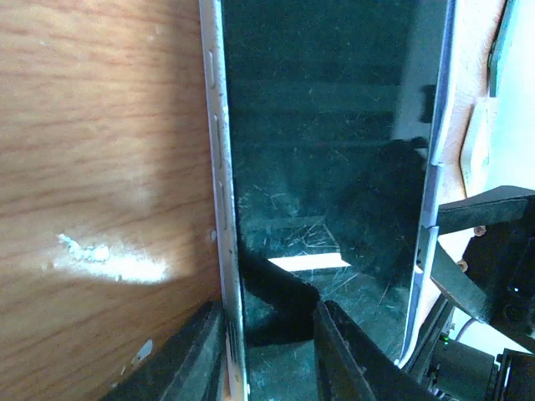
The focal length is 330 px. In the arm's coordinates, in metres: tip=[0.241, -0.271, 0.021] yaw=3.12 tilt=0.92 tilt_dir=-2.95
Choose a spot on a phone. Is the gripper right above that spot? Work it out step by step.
Phone: at (329, 95)
Spot straight below the gripper: (269, 321)
Gap right in the picture ≈ 0.014 m
Gap up in the picture ≈ 0.062 m
Picture right, in the arm's axes = (cos(yaw), sin(yaw)) = (cos(3.12), sin(3.12)) = (-1.000, 0.022)
Picture up, in the arm's axes = (-sin(yaw), cos(yaw)) = (-0.022, -1.000)
Move = gap right * picture right + gap up * picture up = 0.014 * (-1.000, 0.022) + 0.062 * (-0.022, -1.000) = (-0.015, -0.062) m
Goal = tip + move = (0.241, -0.271) + (-0.015, -0.062) = (0.226, -0.333) m
Length of the move = sqrt((-0.015)^2 + (-0.062)^2) = 0.064 m
Lined up (within 0.02 m)? 0.064 >= 0.02, so no
